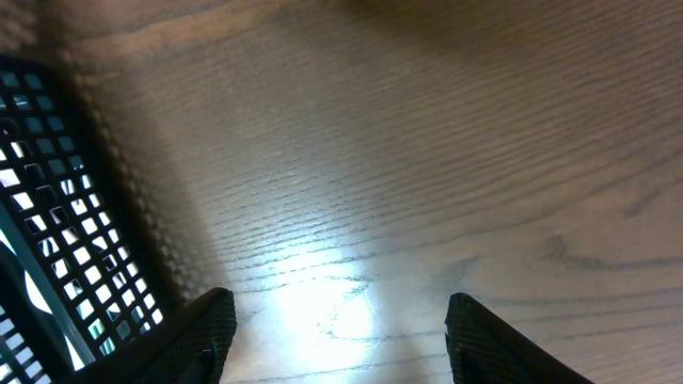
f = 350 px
the black basket at (x=77, y=240) left/right of gripper:
Left
the black basket at (x=77, y=240) depth value:
186 mm
